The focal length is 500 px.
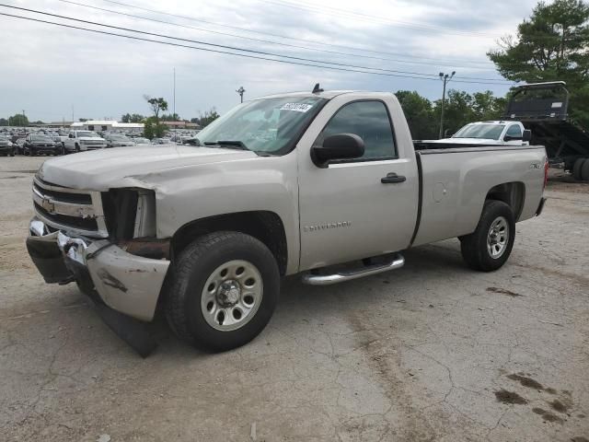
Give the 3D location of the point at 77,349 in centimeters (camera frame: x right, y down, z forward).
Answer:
(-154, 92, 356)

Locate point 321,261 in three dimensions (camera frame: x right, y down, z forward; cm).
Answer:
(22, 33, 406)

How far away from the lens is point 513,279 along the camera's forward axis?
5434 millimetres

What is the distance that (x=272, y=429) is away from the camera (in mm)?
2691

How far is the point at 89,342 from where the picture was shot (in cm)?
367

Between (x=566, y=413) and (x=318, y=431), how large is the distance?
4.78 ft

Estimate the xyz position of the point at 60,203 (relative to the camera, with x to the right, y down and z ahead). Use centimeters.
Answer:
(-161, -12, 342)

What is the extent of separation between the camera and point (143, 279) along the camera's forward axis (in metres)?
3.07

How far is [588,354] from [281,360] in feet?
7.36

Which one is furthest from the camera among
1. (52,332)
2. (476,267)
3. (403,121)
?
(476,267)

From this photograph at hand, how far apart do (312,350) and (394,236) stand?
1390 millimetres

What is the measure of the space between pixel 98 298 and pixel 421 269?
367 centimetres

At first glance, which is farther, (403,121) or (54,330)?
(403,121)

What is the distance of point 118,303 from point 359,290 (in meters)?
2.54

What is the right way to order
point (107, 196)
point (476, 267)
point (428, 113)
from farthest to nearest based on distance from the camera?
point (428, 113)
point (476, 267)
point (107, 196)

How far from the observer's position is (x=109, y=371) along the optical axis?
3.27 meters

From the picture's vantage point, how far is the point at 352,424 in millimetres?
2742

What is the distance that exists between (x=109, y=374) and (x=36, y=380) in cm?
43

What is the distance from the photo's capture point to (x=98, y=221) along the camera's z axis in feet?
10.5

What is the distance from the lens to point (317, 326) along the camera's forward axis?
13.4ft

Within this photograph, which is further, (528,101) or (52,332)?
(528,101)

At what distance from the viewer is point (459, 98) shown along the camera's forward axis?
57.7 m

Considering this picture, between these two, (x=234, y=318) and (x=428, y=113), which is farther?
(x=428, y=113)
